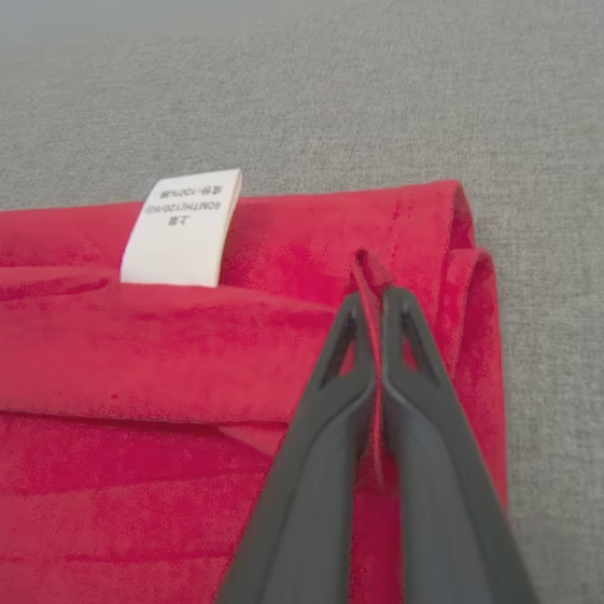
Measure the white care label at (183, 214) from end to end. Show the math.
Actual span ≈ 3.0 cm
Edges: (167, 284), (193, 175)
Apparent span = √((193 - 167)² + (284 - 175)²) = 112 px
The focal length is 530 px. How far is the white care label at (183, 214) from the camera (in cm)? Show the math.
Depth = focal length × actual span / apparent span = 530 × 3.0 / 112 = 14.2 cm
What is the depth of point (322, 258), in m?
0.130
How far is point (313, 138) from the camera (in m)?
0.198
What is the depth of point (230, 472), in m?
0.115
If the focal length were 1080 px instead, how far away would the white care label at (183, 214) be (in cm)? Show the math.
Depth = focal length × actual span / apparent span = 1080 × 3.0 / 112 = 28.9 cm
